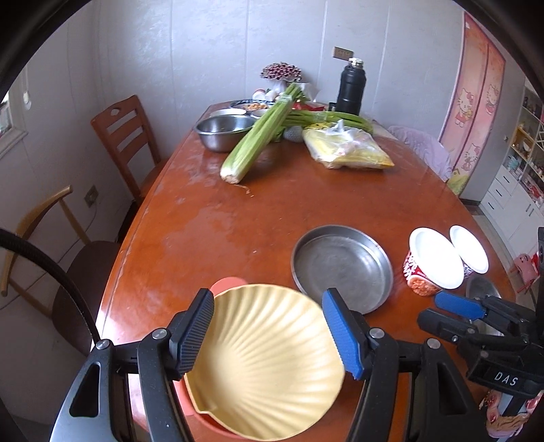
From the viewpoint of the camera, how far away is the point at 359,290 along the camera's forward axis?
0.25 metres

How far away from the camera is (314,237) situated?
0.964ft

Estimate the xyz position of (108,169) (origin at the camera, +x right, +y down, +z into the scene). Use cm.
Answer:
(-97.7, -41.4, 93.3)

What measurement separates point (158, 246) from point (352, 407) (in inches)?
12.98

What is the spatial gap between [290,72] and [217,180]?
77.0 cm

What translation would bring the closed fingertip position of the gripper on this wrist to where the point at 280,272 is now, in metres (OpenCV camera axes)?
(0.014, 0.010, 0.135)

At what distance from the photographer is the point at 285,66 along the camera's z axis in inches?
28.98

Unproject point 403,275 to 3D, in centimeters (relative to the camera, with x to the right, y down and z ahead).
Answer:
(20.1, 5.8, 26.4)

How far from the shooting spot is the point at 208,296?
0.358ft

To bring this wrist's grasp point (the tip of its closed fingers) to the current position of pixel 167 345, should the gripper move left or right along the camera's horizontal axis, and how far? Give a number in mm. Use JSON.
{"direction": "left", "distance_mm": 42}

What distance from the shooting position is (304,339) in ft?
0.59

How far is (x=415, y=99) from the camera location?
0.93m

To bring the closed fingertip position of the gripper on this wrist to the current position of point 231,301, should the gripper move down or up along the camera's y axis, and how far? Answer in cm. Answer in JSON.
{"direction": "down", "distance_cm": 3.0}

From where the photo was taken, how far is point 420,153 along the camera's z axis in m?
1.07

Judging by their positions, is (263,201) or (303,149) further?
(303,149)

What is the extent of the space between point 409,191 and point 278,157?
1.115 ft

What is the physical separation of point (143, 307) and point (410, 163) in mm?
789

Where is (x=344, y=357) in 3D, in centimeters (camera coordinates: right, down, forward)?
(3.3, 5.3, 7.6)

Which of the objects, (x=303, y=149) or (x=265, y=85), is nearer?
(x=303, y=149)

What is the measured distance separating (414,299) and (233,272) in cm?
25.9

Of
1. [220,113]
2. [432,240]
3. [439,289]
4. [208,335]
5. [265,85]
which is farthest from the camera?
[265,85]

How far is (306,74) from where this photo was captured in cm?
86.5

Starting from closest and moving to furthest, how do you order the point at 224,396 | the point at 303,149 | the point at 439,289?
the point at 224,396, the point at 439,289, the point at 303,149

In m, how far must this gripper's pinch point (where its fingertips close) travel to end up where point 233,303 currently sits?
0.09

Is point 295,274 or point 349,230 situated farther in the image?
point 349,230

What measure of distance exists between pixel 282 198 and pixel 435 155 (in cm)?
135.9

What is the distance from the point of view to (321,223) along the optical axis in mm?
329
